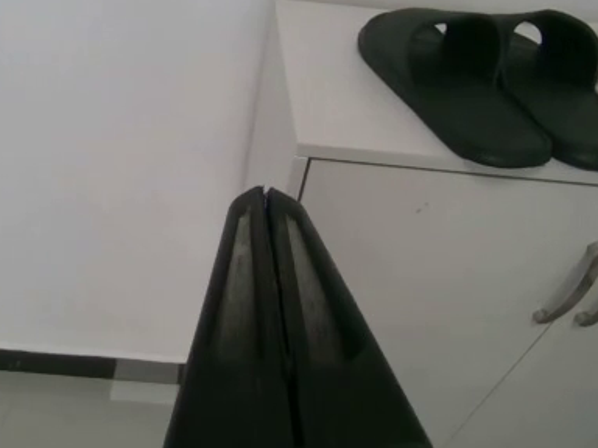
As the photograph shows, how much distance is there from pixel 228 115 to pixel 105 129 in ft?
0.545

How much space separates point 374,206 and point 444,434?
403 mm

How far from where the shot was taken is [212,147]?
68.1 cm

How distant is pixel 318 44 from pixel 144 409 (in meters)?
0.817

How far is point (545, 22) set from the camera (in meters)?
0.456

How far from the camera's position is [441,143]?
0.376 meters

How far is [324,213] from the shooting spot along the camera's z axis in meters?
0.379

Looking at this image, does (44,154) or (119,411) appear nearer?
(44,154)

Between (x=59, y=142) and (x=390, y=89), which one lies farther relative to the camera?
(x=59, y=142)

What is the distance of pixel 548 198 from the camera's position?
400 millimetres

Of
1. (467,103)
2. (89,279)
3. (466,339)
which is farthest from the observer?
(89,279)

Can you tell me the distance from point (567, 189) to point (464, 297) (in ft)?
0.410

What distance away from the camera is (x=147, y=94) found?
0.622 meters

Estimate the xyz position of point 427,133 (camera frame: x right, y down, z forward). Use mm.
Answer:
(91, -66, 384)

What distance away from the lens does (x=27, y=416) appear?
91.4 centimetres

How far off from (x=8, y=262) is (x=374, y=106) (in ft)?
2.214

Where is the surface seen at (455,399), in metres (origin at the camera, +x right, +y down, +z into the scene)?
(0.172, 0.197, 0.593)

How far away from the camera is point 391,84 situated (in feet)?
1.393

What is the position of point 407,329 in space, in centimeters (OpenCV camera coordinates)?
(9.9, 9.9, 49.1)

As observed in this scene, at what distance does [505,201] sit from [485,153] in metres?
0.056

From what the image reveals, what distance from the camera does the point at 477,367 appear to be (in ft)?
1.807

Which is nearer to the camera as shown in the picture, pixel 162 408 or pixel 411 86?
pixel 411 86

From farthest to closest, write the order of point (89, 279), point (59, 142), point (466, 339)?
1. point (89, 279)
2. point (59, 142)
3. point (466, 339)
